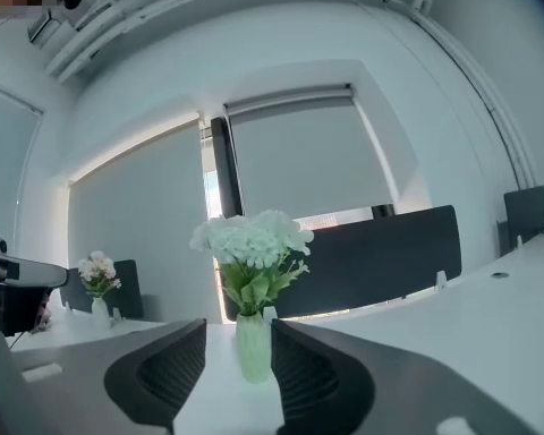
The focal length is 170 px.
So is the spot at <377, 116> further from the camera than 150 centimetres, would you say? Yes or no?
No.
Out of the spot at <112, 134> and the spot at <377, 274>, which one is the farther away? Reply in plain English.
The farther one is the spot at <112, 134>.
Say the depth of the spot at <325, 195>. Reply in plain English.
Close to 74.8 centimetres.
Can you tell how far the spot at <348, 92> is from the camera? Reply in plain English.
That's 82.5 centimetres.
What's the range from the camera to the spot at <322, 124>? Reply in plain English.
81.4 centimetres or so.
depth of the spot at <239, 176>
Reply in plain English.
77.2 centimetres, roughly.
